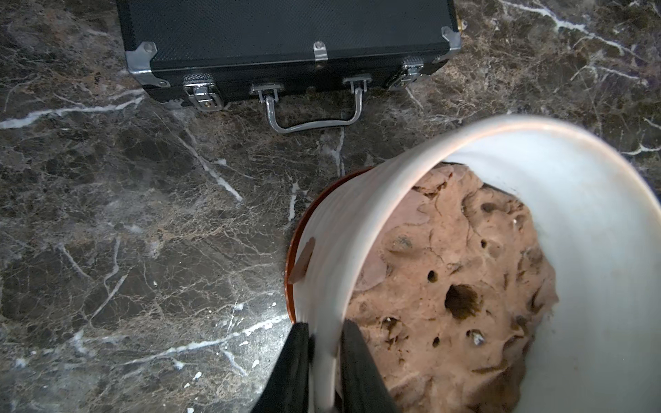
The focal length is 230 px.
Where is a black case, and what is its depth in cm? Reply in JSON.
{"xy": [287, 39], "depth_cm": 19.9}
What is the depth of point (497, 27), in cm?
32.1
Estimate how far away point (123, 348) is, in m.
0.215
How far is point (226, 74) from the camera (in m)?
0.197
